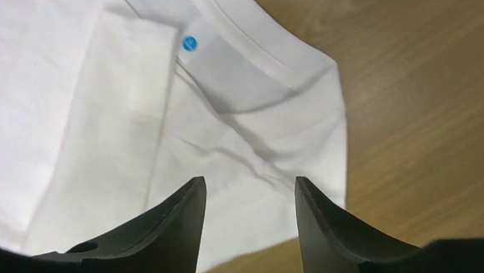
The gripper should line up with the small round blue label at column 189, row 43; which way should it move sideways? Format: JSON
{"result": "left"}
For the white cloth at column 104, row 126 to end up at the small round blue label at column 189, row 43, does it shift right or left? Format: JSON
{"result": "right"}
Toward the white cloth at column 104, row 126, does the small round blue label at column 189, row 43 need to move up or down in the image? Format: JSON
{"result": "down"}
